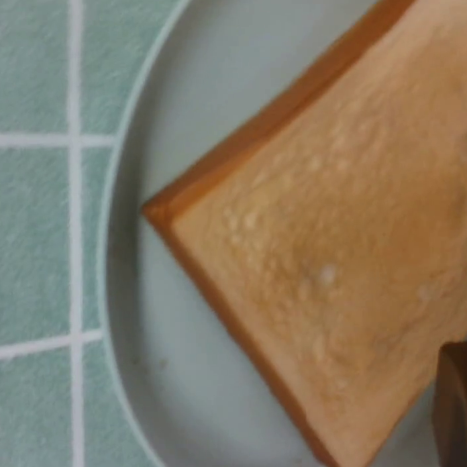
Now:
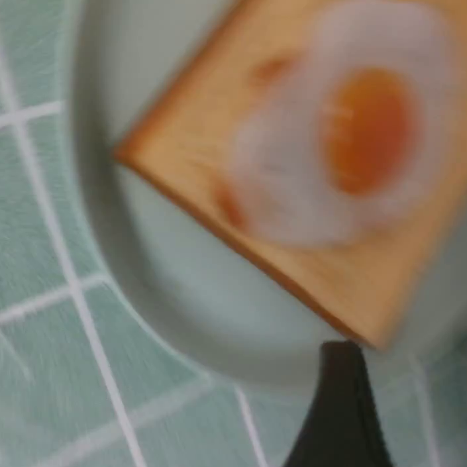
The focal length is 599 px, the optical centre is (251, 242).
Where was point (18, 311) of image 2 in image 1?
[8, 351]
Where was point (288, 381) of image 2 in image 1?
out of view
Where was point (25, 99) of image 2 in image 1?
[89, 124]
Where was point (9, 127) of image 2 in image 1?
[65, 149]
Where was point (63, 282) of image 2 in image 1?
[66, 330]
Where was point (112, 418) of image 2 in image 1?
out of view
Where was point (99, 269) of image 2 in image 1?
[106, 324]
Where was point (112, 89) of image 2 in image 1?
[181, 140]
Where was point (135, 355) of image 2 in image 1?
[114, 429]
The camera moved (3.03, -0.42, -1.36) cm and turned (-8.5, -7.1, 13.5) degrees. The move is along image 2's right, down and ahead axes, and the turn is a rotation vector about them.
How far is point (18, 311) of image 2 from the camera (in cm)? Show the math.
Same point in image 1: (8, 351)
Lens distortion: small
With the camera's turn undone = (8, 351) rotated by (8.5, 7.1, -13.5) degrees = (114, 301)
Disparity in x = 114 - 18 = 96 px
Pixels from centre = 114 - 251 = -137 px
Depth = (focal length * move right - pixels from centre * move ahead) / disparity = (599 * 3.03 - (-137) * (-1.36)) / 96 = (1814.97 - 186.32) / 96 = 1628.65 / 96 = 17.0 cm
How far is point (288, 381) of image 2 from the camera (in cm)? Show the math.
Same point in image 1: out of view, so can't triangulate
Depth by eye ≈ 21.1 cm
